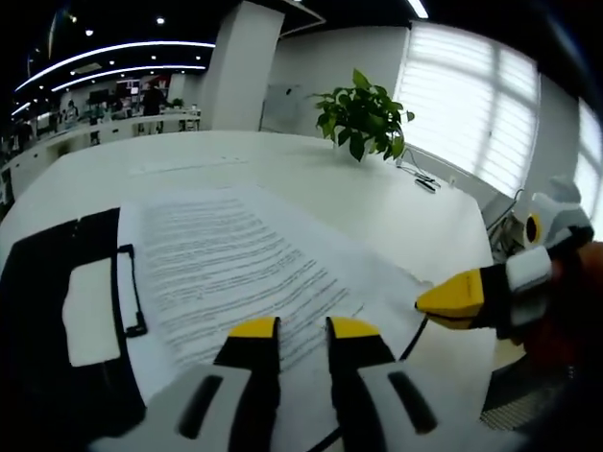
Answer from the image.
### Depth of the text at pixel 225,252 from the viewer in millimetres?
167mm

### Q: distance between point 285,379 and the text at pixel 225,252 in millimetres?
116mm

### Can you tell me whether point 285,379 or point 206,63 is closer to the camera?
Point 285,379

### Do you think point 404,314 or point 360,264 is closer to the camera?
Point 404,314

